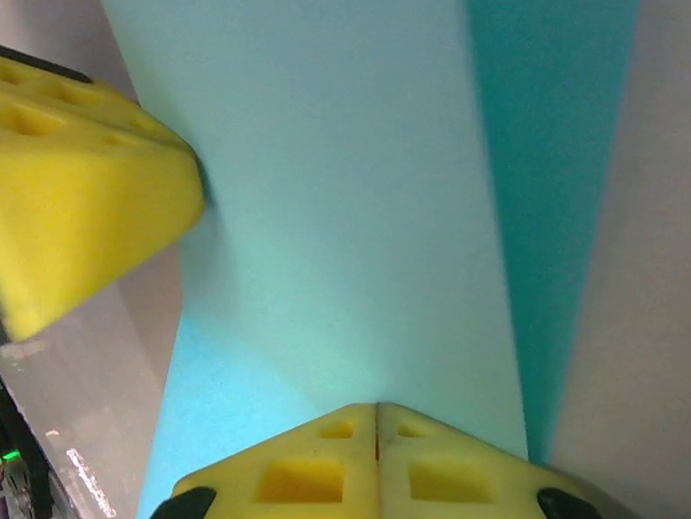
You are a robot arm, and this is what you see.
> Which is closer: the point at x=615, y=208, the paper at x=334, y=162?
point at x=615, y=208
> Which one is closer up, the point at x=336, y=100 or the point at x=558, y=98?
point at x=558, y=98
> Find the depth of the point at x=433, y=197. Report lengths in millimeters.
77
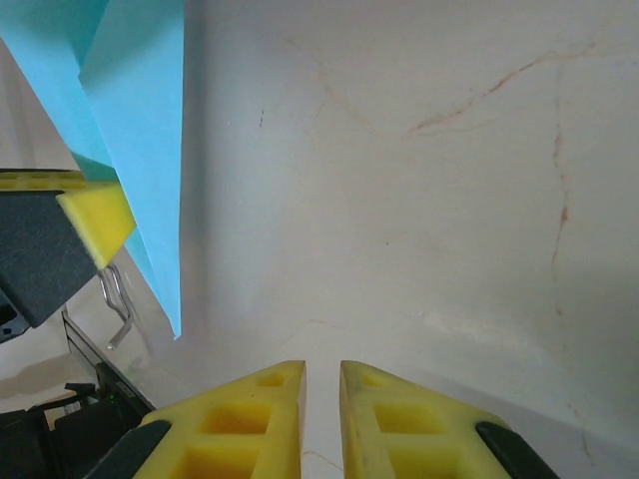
> Which is closer: the point at x=501, y=147, the plane at x=139, y=130?
point at x=501, y=147
> Which one is closer up, the point at x=205, y=368 or the point at x=598, y=364?
point at x=598, y=364
> Find the depth of the point at x=568, y=389. Report lengths in millimeters.
96
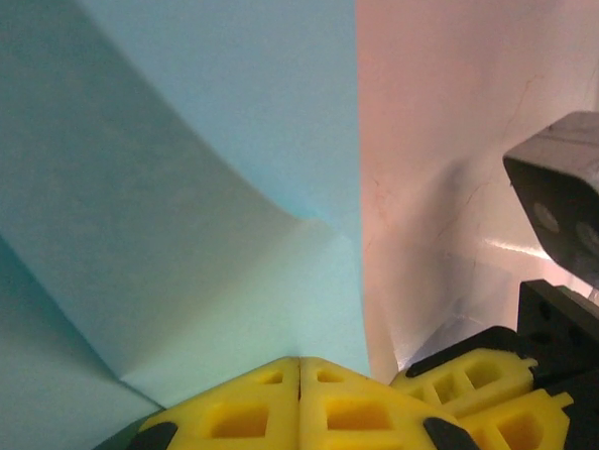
> Which is closer: the point at x=594, y=448, the bent paper at x=193, y=191?
bent paper at x=193, y=191
> Which one is closer up, the point at x=180, y=201 or the point at x=586, y=20?
point at x=180, y=201
> Find the depth of the point at x=90, y=328. Report lengths in millimeters.
56
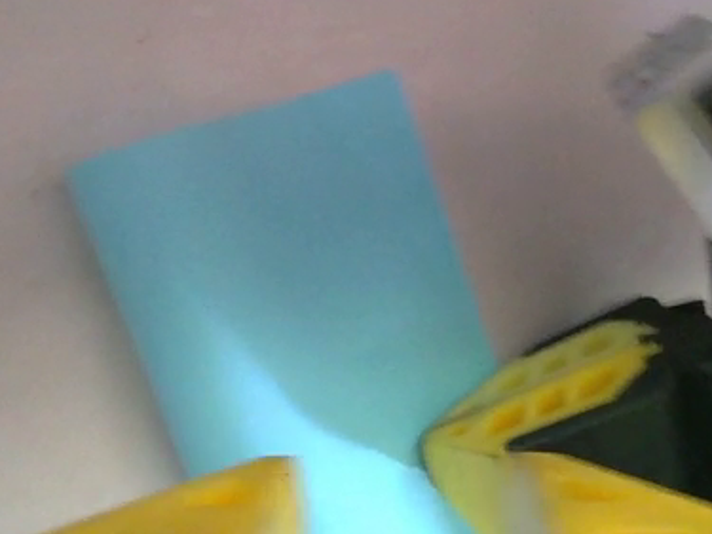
> Which is closer: the point at x=526, y=177, the point at x=202, y=434?
point at x=202, y=434
> Which one is closer up, the paper at x=274, y=253 or the point at x=659, y=40?
point at x=659, y=40
> Find the depth of the point at x=633, y=145. Report lengths in millimeters.
232
